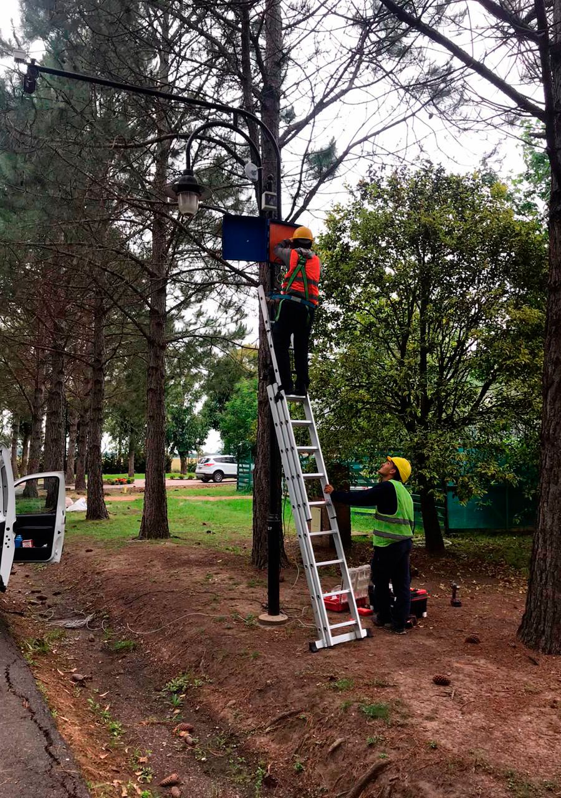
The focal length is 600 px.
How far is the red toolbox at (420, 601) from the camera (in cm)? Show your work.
Endpoints: (420, 588), (419, 619)
Actual size ≈ 34.8 cm
Size in pixels = √((420 - 419)² + (619 - 588)²) = 31 px
Depth = focal length × actual size / size in pixels = 600 × 34.8 / 31 = 673.5 cm
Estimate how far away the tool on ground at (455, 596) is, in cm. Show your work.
Endpoints: (456, 583), (456, 607)
Actual size ≈ 29.9 cm
Size in pixels = 607 - 583 = 24 px
Depth = focal length × actual size / size in pixels = 600 × 29.9 / 24 = 747.5 cm
